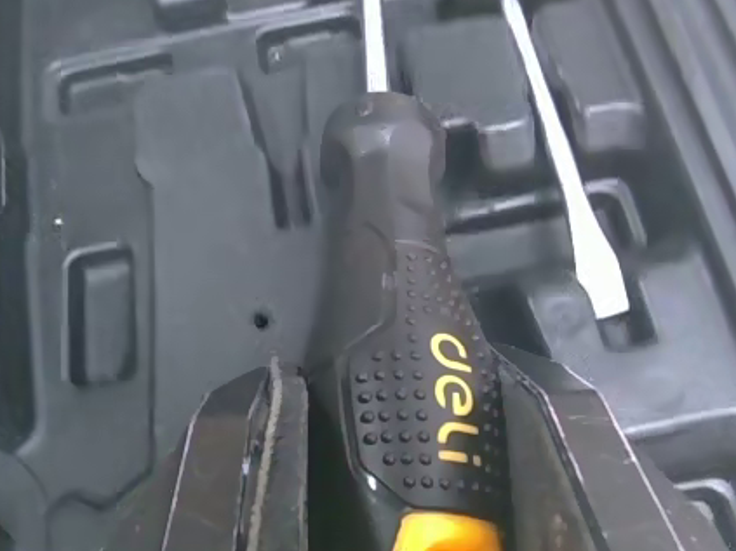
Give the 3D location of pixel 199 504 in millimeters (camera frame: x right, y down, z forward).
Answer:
(-15, 21, 60)

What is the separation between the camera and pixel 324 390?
0.269 feet

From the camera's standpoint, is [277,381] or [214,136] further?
[214,136]

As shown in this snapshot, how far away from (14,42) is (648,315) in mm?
150

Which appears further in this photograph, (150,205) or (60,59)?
(60,59)

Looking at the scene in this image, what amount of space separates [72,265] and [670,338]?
113 millimetres

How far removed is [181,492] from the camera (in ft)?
0.202

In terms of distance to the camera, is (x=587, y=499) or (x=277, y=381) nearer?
(x=587, y=499)

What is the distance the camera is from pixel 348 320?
86 millimetres

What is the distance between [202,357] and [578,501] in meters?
0.075

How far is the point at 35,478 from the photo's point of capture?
117 millimetres

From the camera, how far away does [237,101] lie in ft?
0.458

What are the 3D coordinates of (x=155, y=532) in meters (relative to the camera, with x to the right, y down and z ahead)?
(-0.019, 0.022, 0.058)

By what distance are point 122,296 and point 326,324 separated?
6.4 cm

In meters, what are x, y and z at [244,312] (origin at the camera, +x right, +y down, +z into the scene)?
(-0.022, 0.007, 0.122)

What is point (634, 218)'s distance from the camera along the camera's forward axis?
0.417 feet

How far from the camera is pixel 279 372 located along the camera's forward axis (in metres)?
0.083

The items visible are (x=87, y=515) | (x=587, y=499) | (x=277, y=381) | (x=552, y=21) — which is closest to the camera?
(x=587, y=499)

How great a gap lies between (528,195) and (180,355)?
0.233ft

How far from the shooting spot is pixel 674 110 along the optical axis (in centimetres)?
12.8

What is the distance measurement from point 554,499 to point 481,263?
0.219ft

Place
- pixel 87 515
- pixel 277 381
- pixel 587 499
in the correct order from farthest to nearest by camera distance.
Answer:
pixel 87 515 → pixel 277 381 → pixel 587 499

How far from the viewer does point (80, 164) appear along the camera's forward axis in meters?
0.146
